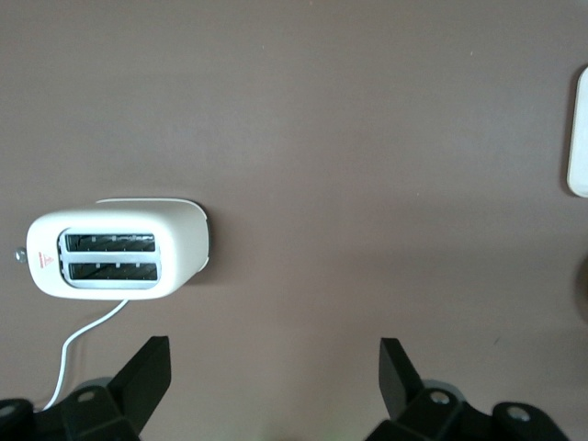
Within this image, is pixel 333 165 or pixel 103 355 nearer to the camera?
pixel 333 165

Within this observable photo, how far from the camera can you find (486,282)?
648mm

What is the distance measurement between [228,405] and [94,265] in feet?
1.250

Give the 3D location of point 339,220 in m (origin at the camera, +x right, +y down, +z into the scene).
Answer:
(0.076, -0.008, 0.640)

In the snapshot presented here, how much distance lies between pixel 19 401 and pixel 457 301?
0.678 metres

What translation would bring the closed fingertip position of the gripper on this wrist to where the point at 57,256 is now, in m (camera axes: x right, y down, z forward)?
(-0.331, -0.016, 0.339)

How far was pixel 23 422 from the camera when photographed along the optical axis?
0.312 ft

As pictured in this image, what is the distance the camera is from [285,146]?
622 mm

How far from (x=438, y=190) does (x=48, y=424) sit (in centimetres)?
62.5

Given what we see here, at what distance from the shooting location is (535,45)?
1.903ft

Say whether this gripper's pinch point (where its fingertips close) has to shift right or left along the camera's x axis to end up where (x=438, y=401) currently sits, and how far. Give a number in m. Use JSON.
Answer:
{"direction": "right", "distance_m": 0.052}

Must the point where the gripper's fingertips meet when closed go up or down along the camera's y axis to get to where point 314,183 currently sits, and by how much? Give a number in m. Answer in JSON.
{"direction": "up", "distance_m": 0.135}

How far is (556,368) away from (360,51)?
0.687 m

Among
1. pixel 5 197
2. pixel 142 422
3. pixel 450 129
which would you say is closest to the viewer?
pixel 142 422

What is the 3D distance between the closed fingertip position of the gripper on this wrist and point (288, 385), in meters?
0.590

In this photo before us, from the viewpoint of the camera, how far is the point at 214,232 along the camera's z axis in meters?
0.652

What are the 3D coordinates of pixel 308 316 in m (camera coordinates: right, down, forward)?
(0.021, 0.174, 0.672)

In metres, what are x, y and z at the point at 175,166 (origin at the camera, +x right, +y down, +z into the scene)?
(-0.218, -0.103, 0.635)

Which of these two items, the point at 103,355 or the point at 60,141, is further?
the point at 103,355

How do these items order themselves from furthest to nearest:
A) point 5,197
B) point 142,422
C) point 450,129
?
point 5,197
point 450,129
point 142,422

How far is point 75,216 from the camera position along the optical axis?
49.9 centimetres

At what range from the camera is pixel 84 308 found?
687mm

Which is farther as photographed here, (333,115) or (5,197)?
(5,197)

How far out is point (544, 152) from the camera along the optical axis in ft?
1.990

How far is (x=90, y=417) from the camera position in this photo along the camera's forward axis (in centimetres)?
9.5

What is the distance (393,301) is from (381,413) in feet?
0.769

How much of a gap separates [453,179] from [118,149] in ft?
1.958
